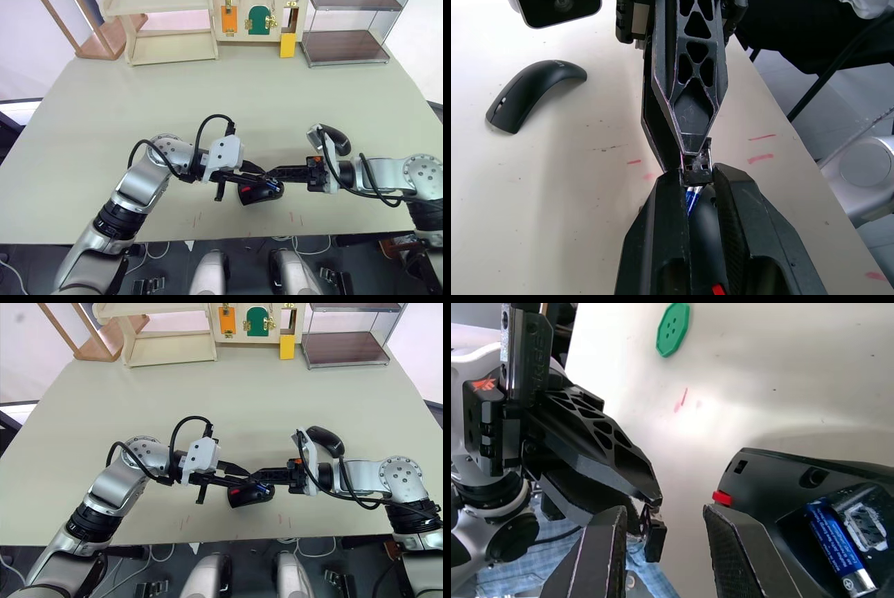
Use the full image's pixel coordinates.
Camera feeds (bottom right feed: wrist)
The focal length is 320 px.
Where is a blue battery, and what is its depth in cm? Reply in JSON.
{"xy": [838, 548], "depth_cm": 11.9}
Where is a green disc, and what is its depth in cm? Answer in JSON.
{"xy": [672, 328], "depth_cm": 27.4}
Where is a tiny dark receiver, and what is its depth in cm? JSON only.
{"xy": [656, 539], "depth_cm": 9.8}
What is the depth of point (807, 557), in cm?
12.4
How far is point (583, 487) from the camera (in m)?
0.132
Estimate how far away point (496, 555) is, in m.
0.307
